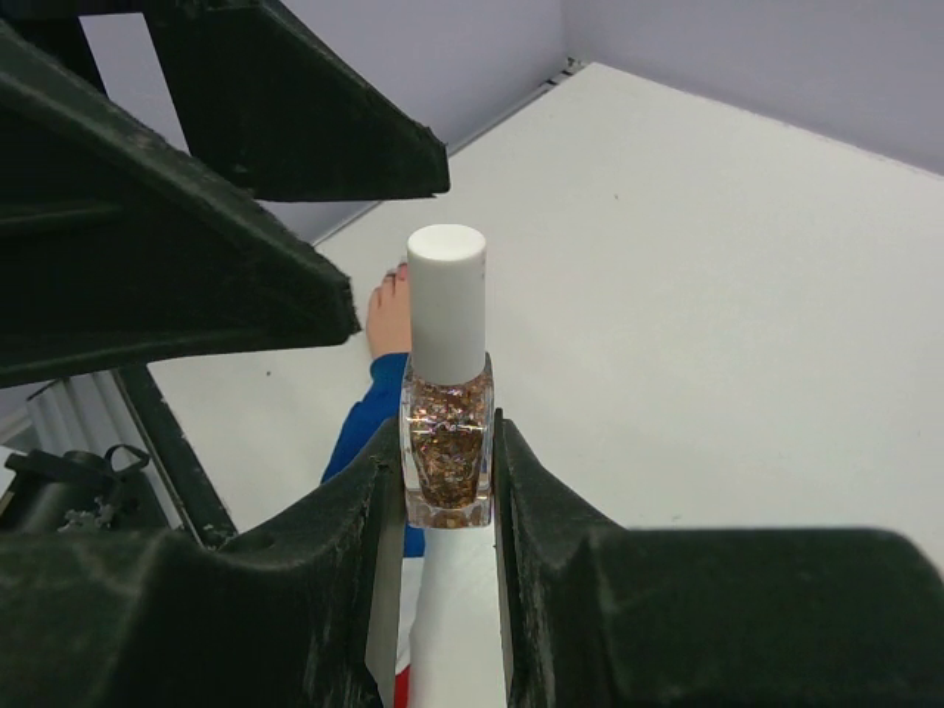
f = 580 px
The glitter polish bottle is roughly 1.9 centimeters across.
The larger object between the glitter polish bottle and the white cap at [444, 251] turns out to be the glitter polish bottle.
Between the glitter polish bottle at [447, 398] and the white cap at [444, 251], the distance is 3.2 centimeters.
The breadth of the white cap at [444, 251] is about 1.4 centimeters.
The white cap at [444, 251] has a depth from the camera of 10.6 centimeters.
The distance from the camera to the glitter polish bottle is 12.2 centimeters.
